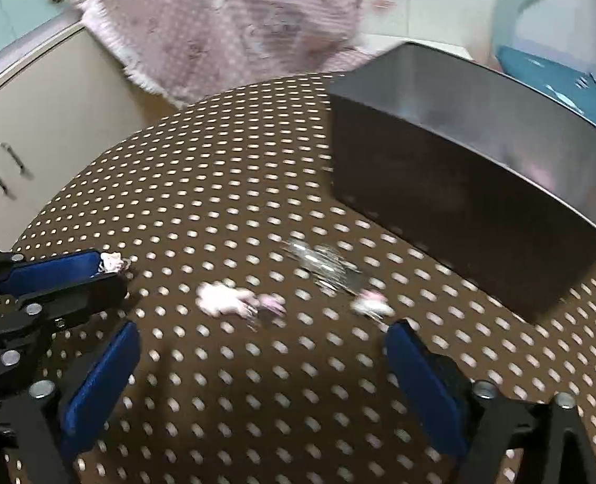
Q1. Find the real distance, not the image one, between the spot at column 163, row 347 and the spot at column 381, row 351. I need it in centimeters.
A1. Just about 10.0 cm.

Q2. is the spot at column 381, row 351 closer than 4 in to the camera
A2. no

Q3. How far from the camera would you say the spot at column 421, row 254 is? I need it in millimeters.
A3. The camera is 159 mm from the spot at column 421, row 254.

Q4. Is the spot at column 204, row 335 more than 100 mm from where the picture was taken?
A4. yes

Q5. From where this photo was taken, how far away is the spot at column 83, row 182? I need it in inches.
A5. The spot at column 83, row 182 sits about 8.7 in away.

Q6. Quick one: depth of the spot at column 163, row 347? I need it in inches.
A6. It's roughly 5.5 in from the lens.

